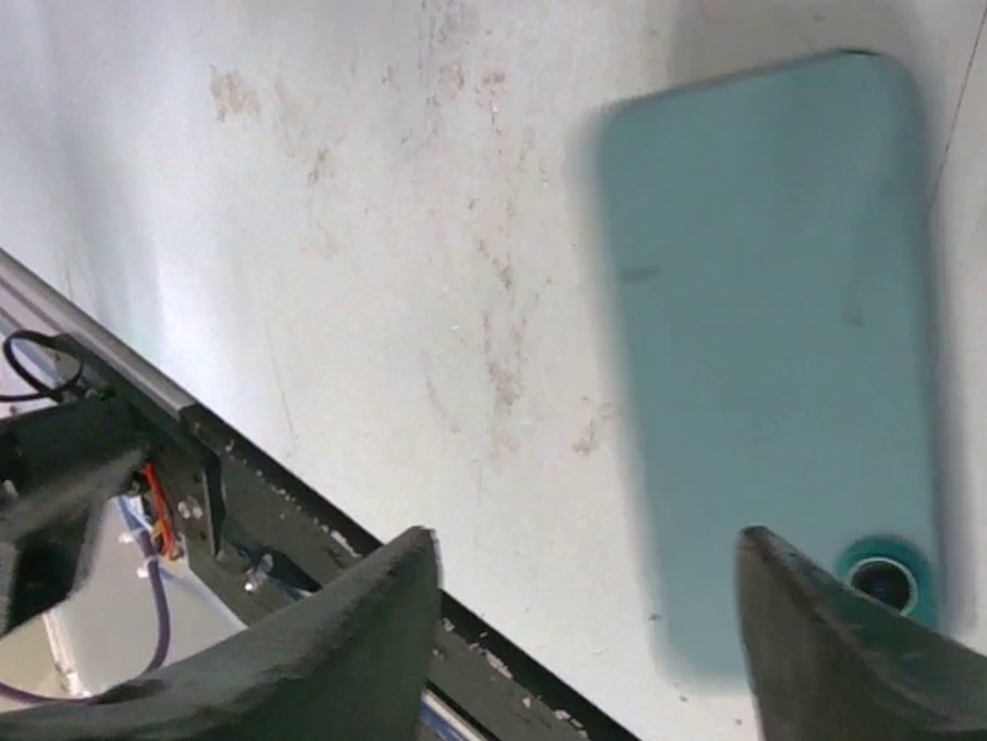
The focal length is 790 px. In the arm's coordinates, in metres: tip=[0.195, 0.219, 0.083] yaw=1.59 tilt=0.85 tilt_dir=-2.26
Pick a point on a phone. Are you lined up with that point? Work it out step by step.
Phone: pixel (763, 193)
Spot straight below the gripper: (779, 429)
Offset right in the picture ≈ -0.007 m
Offset up in the picture ≈ 0.057 m
Picture right, in the arm's axes = (cos(yaw), sin(yaw)) = (cos(1.59), sin(1.59)) = (-0.019, 1.000)
Picture up, in the arm's axes = (-sin(yaw), cos(yaw)) = (-1.000, -0.019)
Move = offset right × picture right + offset up × picture up = -0.007 × (-0.019, 1.000) + 0.057 × (-1.000, -0.019) = (-0.057, -0.008) m
Target = tip + move = (0.195, 0.219) + (-0.057, -0.008) = (0.138, 0.211) m
Length of the move = √((-0.057)² + (-0.008)²) = 0.058 m
Lined up (within 0.02 m)? 0.058 ≥ 0.02, so no
